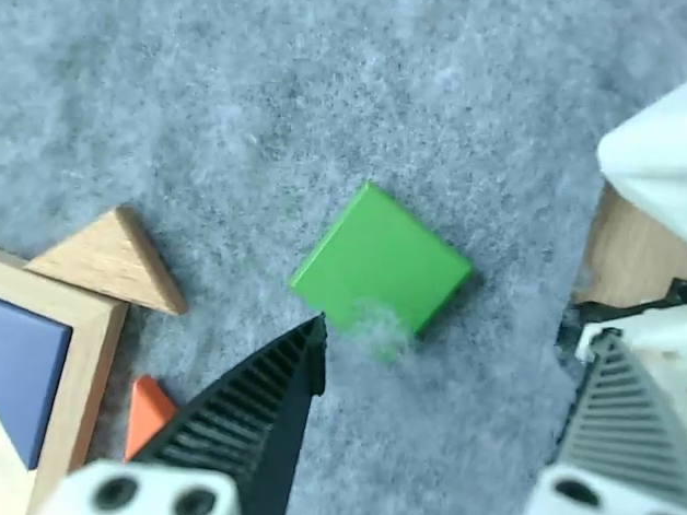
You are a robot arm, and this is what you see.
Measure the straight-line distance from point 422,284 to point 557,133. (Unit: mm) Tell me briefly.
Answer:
From point 422,284 to point 557,133 it is 50 millimeters.
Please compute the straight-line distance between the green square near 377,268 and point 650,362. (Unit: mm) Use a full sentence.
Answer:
Measured point to point, the green square near 377,268 and point 650,362 are 69 millimeters apart.
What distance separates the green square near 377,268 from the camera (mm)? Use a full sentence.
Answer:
Judging by eye, the green square near 377,268 is 131 millimeters from the camera.
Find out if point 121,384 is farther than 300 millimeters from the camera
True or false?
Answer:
false
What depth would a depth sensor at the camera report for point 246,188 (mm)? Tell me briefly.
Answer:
Looking through the camera, point 246,188 is about 133 millimeters away.
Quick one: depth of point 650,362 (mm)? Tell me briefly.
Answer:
The distance between the lens and point 650,362 is 118 millimeters.
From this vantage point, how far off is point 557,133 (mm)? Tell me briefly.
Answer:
The z-distance from the camera to point 557,133 is 122 millimeters.
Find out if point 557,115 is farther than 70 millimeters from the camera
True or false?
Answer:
true
